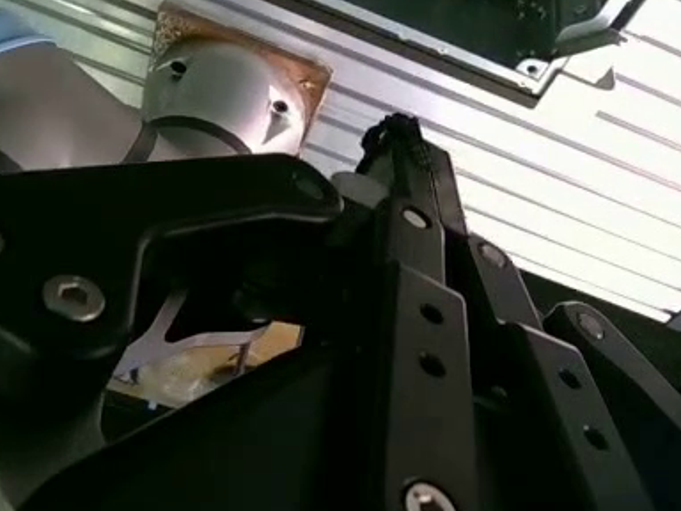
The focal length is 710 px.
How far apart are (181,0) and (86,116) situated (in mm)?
178

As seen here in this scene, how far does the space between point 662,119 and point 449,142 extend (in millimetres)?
184

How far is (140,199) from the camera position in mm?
95

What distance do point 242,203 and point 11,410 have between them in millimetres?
42

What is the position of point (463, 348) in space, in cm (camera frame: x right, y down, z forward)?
(1.6, 1.2, 9.1)

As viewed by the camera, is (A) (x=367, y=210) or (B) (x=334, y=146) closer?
(A) (x=367, y=210)

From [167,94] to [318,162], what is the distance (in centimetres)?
17.5

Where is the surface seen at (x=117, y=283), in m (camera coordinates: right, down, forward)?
(-0.025, 0.003, 0.081)

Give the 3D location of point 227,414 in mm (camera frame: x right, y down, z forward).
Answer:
(-12, 17, 76)

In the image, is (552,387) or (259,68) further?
(259,68)

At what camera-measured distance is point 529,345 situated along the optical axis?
99 millimetres

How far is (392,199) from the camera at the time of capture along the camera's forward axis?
0.124 meters

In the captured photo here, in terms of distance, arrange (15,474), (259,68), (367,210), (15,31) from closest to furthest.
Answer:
(15,474) < (367,210) < (15,31) < (259,68)

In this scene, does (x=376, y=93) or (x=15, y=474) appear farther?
(x=376, y=93)

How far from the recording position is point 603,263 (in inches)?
28.94

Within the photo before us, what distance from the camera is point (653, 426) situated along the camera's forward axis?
0.344 feet

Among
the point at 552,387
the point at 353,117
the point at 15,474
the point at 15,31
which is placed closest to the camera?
the point at 15,474

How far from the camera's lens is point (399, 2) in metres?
0.404

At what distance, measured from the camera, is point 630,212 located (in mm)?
672

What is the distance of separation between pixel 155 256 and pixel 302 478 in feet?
0.120

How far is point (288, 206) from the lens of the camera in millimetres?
108

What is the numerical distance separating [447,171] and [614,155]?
0.527 m

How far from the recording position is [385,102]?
2.055 feet
